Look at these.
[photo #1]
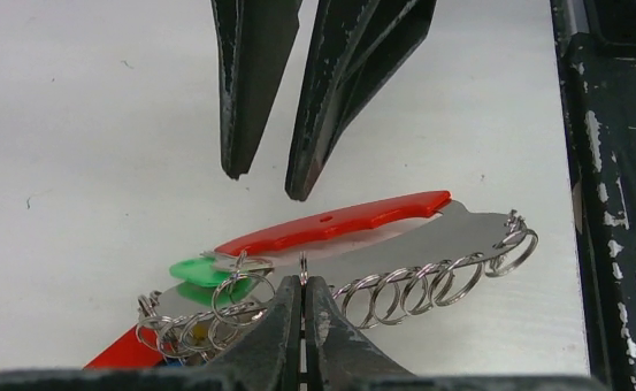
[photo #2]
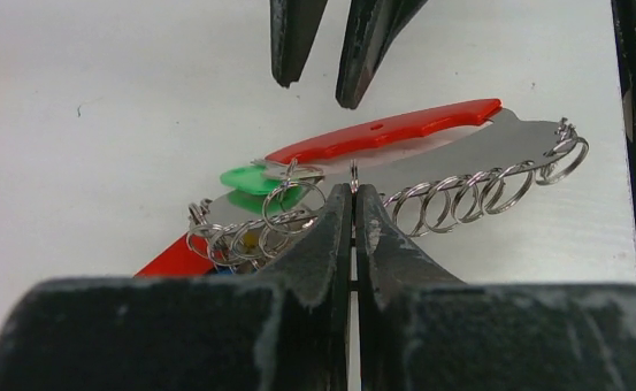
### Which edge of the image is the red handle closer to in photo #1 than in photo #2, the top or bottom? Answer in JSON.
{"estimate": "bottom"}

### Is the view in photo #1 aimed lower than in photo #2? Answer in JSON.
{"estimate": "no"}

